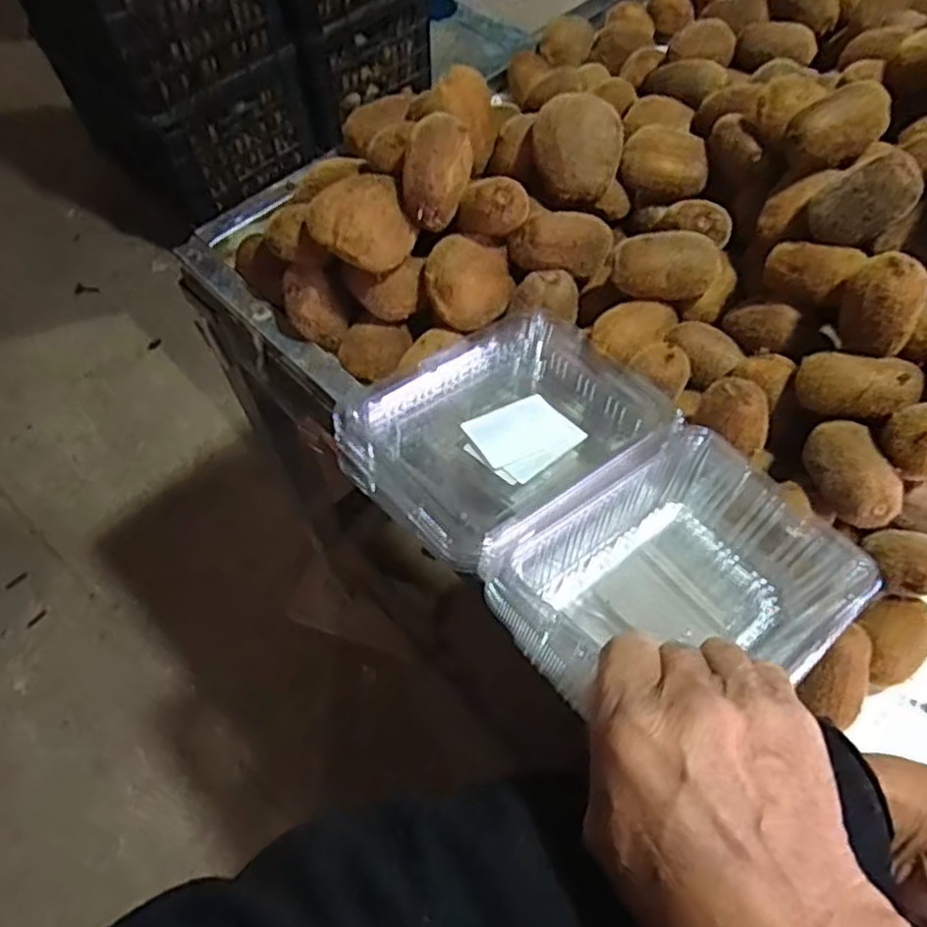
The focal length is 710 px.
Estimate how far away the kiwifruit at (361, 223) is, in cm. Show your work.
Edge pixels: (307, 229), (415, 230)
Physical size ≈ 7.4 cm
Size in pixels = sqrt((415 - 307)^2 + (230 - 229)^2) = 108 px
Distance = focal length * physical size / size in pixels = 710 * 7.4 / 108 = 48.6 cm
